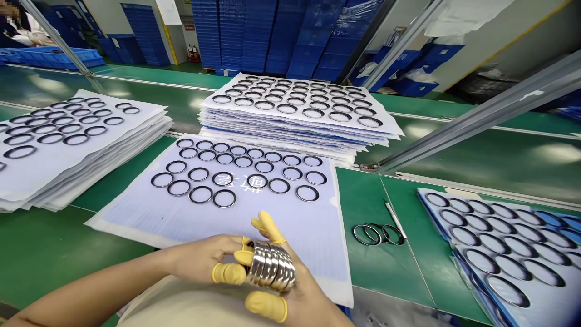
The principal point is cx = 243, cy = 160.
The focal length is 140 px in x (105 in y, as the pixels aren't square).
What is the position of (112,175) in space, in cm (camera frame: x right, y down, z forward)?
(-44.9, 6.7, 49.3)

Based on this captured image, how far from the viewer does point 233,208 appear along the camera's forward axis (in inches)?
12.87

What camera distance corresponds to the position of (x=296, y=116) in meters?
0.363

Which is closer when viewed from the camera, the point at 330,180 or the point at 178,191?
the point at 178,191

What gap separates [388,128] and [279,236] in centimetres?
41.3

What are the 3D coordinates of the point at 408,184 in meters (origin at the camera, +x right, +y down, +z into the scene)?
(0.578, 0.109, 0.498)

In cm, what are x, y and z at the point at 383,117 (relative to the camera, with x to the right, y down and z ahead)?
(36.7, -15.0, 37.4)

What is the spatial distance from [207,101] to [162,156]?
0.824 feet

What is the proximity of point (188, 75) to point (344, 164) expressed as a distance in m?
1.570

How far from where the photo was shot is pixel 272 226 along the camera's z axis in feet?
0.664

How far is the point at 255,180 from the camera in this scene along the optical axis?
385 mm

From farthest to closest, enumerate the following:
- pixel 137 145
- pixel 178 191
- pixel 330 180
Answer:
pixel 137 145 > pixel 330 180 > pixel 178 191

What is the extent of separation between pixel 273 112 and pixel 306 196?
29.1 cm

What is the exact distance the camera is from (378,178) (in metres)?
0.507

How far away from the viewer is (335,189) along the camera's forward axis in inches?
14.61

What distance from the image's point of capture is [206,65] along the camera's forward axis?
3.635m

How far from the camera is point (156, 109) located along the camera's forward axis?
553 millimetres

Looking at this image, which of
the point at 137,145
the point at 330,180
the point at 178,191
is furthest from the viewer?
the point at 137,145

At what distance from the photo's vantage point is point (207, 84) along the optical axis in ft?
3.744

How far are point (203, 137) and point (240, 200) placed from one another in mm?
307

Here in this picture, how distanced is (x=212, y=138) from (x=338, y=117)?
1.210 feet

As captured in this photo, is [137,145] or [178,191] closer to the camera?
[178,191]
